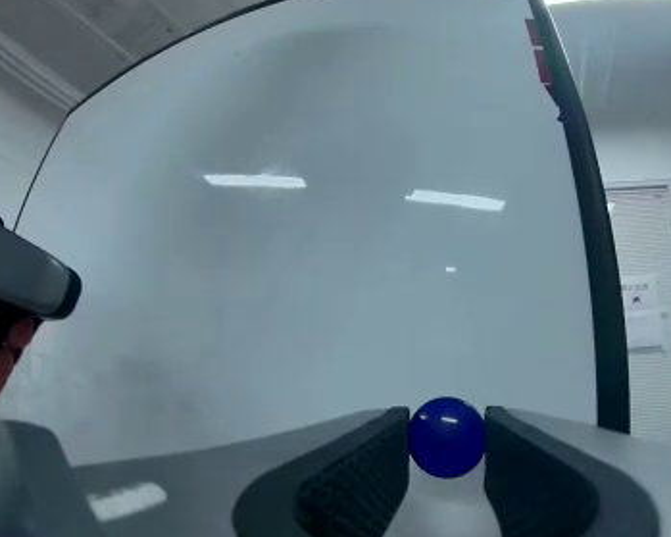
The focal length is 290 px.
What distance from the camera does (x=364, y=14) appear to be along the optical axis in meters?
0.294

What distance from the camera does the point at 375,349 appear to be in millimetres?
171

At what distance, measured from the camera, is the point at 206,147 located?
0.983ft

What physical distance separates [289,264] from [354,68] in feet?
0.660

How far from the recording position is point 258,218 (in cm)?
23.7

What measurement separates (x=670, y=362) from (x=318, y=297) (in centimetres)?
207.0

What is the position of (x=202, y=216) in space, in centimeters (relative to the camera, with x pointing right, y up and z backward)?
(-11.8, 4.4, -26.5)

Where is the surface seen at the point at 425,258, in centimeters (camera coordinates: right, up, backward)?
(5.5, 0.6, -17.4)

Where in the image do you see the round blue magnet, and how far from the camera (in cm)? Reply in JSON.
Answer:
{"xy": [448, 435], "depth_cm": 9.4}

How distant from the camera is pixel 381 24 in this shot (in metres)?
0.275

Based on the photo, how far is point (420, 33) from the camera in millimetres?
247

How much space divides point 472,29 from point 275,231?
277mm

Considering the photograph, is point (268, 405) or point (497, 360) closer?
point (497, 360)

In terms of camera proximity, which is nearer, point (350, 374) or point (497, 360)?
point (497, 360)

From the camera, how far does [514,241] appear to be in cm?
15.3

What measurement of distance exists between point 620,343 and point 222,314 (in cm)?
26.4

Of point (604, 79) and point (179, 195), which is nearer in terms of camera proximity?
point (179, 195)

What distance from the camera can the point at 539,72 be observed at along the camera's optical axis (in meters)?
0.179
